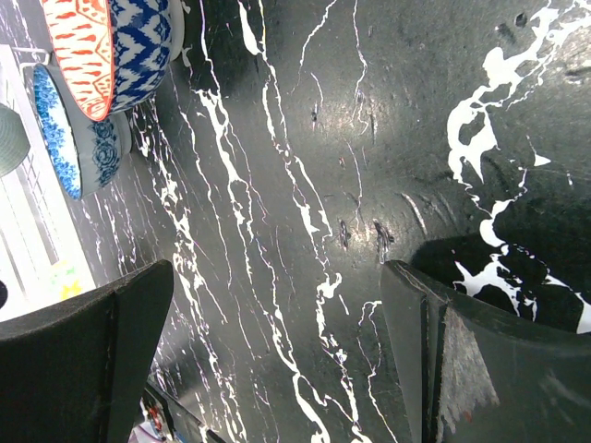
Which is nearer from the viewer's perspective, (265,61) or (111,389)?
(111,389)

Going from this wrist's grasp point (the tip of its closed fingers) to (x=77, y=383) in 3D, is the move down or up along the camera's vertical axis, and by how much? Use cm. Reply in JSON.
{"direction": "down", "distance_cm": 2.0}

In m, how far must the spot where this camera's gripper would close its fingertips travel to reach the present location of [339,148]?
0.06

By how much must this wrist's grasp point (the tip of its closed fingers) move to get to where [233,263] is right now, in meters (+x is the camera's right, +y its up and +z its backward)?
(-0.037, -0.011, -0.113)

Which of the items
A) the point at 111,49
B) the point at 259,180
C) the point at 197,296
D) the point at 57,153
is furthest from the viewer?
the point at 57,153

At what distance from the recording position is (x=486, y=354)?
7.0 centimetres

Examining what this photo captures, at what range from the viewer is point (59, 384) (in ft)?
0.25

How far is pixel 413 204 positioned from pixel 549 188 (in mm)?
46

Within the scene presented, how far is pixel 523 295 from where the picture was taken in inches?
4.78

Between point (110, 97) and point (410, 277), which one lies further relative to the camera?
point (110, 97)

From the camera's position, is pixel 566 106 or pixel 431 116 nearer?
pixel 566 106

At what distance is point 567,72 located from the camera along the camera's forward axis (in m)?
0.10

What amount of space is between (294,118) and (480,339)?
13.5cm

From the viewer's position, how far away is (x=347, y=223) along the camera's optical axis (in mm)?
171

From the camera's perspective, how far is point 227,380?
0.34 meters

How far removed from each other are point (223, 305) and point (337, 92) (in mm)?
201

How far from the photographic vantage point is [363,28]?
13.7cm

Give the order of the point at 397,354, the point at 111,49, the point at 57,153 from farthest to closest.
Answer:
1. the point at 57,153
2. the point at 111,49
3. the point at 397,354

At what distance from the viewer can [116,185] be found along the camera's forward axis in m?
0.41

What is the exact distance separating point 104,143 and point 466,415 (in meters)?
0.32

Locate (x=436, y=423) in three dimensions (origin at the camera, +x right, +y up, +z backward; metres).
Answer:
(0.037, -0.052, -0.094)

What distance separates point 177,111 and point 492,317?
244 millimetres

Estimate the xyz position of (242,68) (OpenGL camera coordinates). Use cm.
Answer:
(-2.9, 8.4, -19.6)

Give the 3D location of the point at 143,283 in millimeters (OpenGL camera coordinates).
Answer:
(-50, -19, -119)

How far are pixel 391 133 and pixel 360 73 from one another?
2.7 cm

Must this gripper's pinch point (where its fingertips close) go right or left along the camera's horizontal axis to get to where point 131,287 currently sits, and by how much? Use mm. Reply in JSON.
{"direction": "left", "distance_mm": 42}

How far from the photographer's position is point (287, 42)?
167mm
